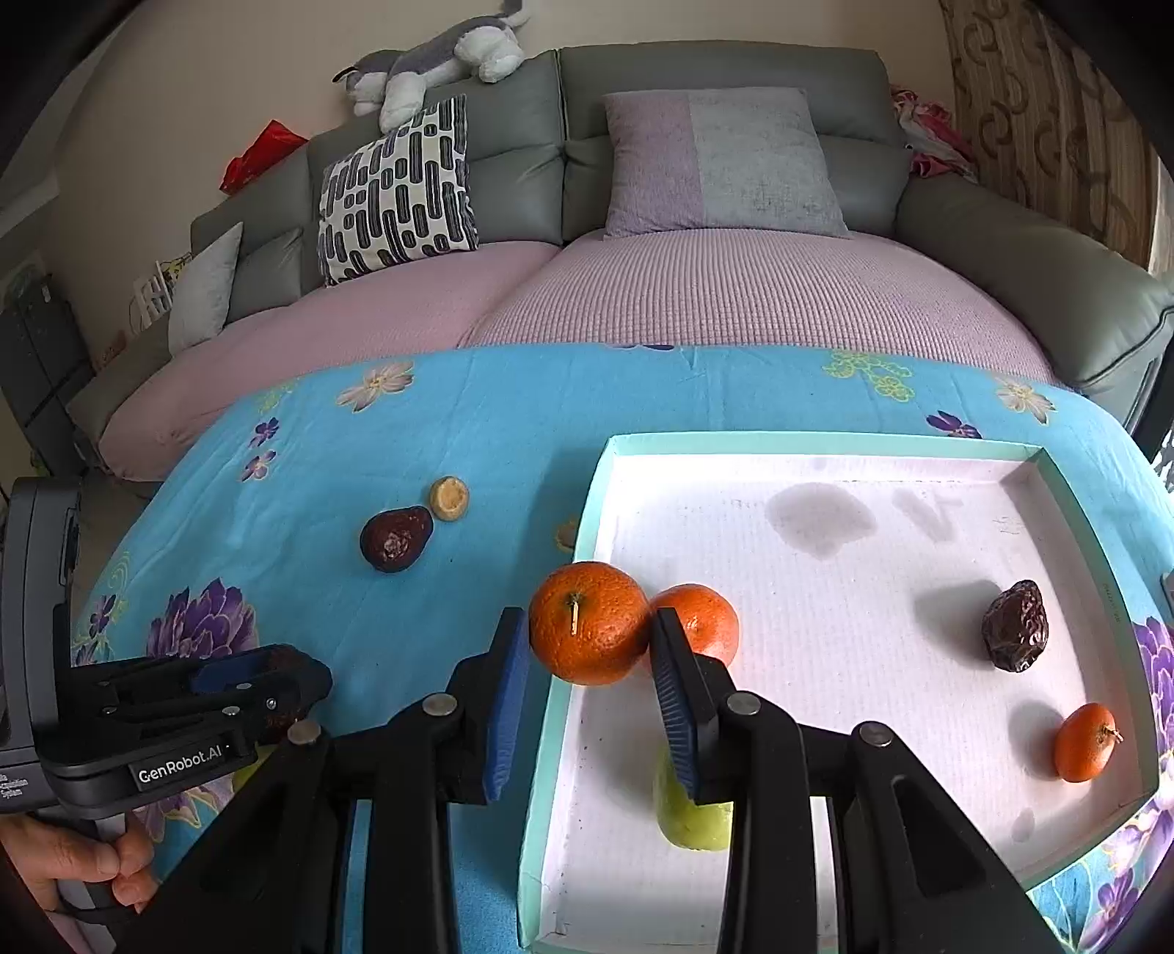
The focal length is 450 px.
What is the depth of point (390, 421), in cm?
33.9
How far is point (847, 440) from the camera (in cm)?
20.8
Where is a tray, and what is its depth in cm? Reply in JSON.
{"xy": [862, 555], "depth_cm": 18.8}
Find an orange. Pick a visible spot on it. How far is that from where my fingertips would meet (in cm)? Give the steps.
Where the fingertips would meet: pixel (588, 628), depth ≈ 12.9 cm
Orange: pixel (588, 614), depth ≈ 11.5 cm
Ahead = object depth - fingertip depth = 11.5 - 12.9 = -1.4 cm
Right of the fingertips ≈ 0.0 cm
Down from the fingertips ≈ -0.8 cm
Total distance = √(ahead² + right² + down²) = √((-1.4)² + 0.0² + (-0.8)²) = 1.6 cm
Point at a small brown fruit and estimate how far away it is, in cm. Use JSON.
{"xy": [393, 538], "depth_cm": 22.0}
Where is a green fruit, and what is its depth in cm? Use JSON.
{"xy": [690, 826], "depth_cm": 10.5}
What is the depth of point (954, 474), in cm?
20.2
